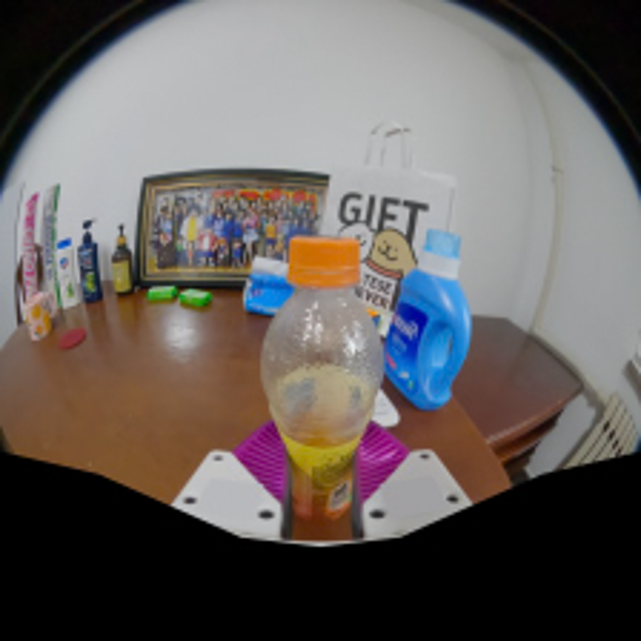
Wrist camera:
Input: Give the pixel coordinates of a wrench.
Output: Not in this picture.
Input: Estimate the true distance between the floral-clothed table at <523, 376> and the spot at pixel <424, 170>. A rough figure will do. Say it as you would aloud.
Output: No floral-clothed table visible.
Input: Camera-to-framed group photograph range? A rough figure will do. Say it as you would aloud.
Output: Sixty-four centimetres.
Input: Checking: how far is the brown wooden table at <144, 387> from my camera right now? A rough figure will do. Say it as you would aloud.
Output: Twenty-eight centimetres.
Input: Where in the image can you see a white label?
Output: <384, 413>
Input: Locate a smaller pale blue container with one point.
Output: <270, 284>
